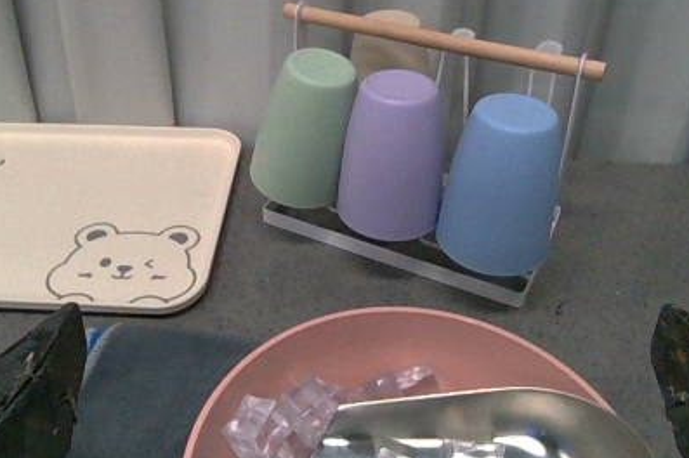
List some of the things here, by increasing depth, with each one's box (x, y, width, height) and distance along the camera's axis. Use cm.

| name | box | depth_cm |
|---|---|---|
| clear ice cube | [278, 376, 67, 72] | 33.5 |
| blue cup | [436, 94, 126, 182] | 44.1 |
| purple cup | [337, 69, 109, 172] | 47.2 |
| green cup | [250, 49, 108, 159] | 50.9 |
| cup rack | [262, 2, 344, 305] | 54.0 |

